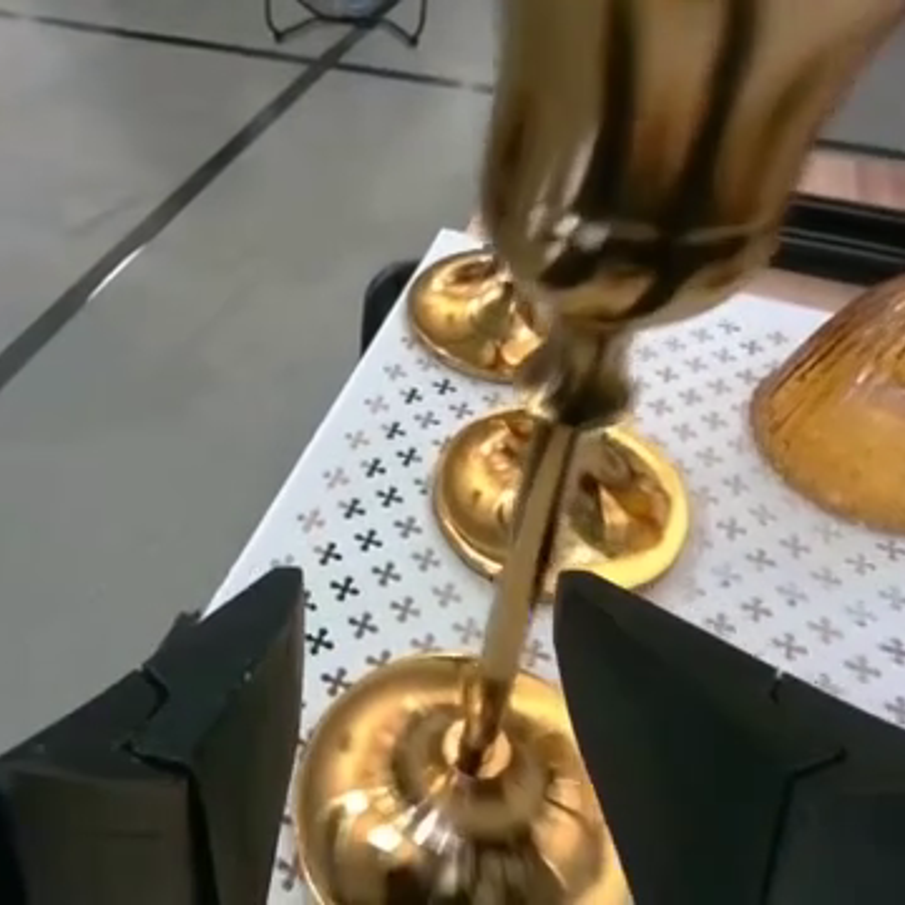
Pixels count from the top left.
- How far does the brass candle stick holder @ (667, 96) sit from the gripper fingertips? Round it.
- 3 in.
